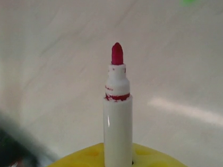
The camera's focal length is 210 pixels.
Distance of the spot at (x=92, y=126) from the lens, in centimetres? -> About 25.5 cm.
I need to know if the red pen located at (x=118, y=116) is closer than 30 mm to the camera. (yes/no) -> No.
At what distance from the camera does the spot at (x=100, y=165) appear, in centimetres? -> About 7.1 cm.
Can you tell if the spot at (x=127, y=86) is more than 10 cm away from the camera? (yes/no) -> No.
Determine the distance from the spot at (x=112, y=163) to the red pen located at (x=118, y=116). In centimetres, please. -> About 1.6 cm.
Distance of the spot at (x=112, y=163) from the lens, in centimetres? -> About 6.7 cm.
